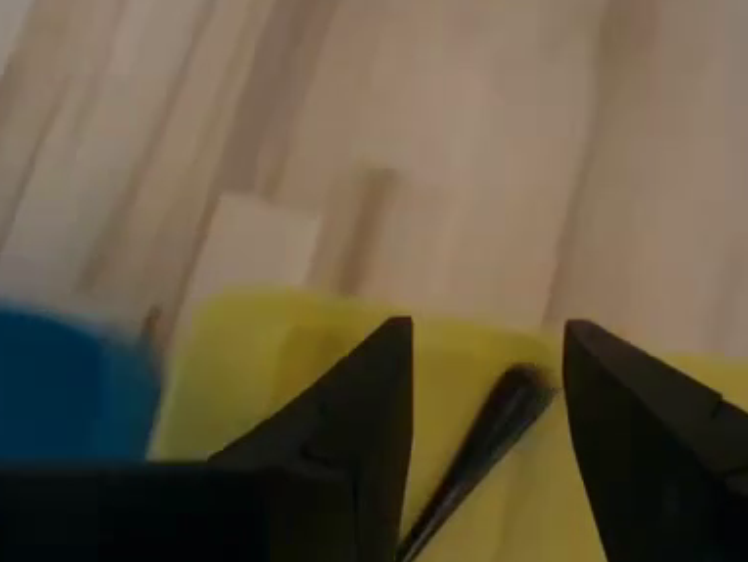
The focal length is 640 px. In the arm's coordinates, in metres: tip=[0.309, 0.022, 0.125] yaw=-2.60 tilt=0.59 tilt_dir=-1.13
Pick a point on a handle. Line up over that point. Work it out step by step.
Handle: pixel (523, 394)
Where the gripper would land: (450, 380)
Error right in the image ≈ 0.028 m
Error up in the image ≈ -0.005 m
Image right, in the arm's axes = (cos(yaw), sin(yaw)) = (cos(-2.60), sin(-2.60)) = (-0.857, -0.516)
Image up, in the arm's axes = (-sin(yaw), cos(yaw)) = (0.516, -0.857)
Move = error right × image right + error up × image up = 0.028 × (-0.857, -0.516) + (-0.005) × (0.516, -0.857) = (-0.027, -0.010) m
Target = tip + move = (0.309, 0.022) + (-0.027, -0.010) = (0.282, 0.012) m
Distance to move = √((-0.027)² + (-0.010)²) = 0.029 m
Already lined up (within 0.02 m)? 0.029 ≥ 0.02, so no
